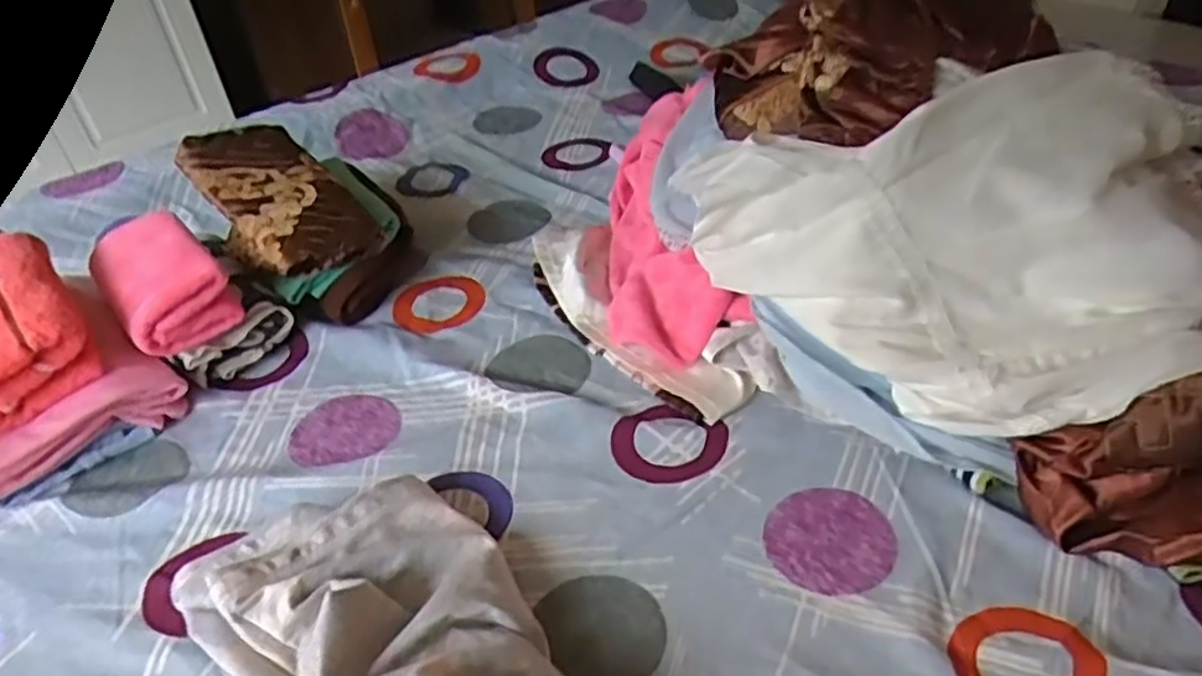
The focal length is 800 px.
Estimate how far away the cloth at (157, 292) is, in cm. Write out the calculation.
Endpoints: (126, 221), (202, 345)
Real span ≈ 13.8 cm
Apparent span = √((202 - 126)² + (345 - 221)²) = 145 px
Depth = focal length · real span / apparent span = 800 · 13.8 / 145 = 76.1 cm
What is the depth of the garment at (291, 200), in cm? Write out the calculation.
Endpoints: (196, 135), (330, 268)
Real span ≈ 19.3 cm
Apparent span = √((330 - 196)² + (268 - 135)²) = 189 px
Depth = focal length · real span / apparent span = 800 · 19.3 / 189 = 81.7 cm
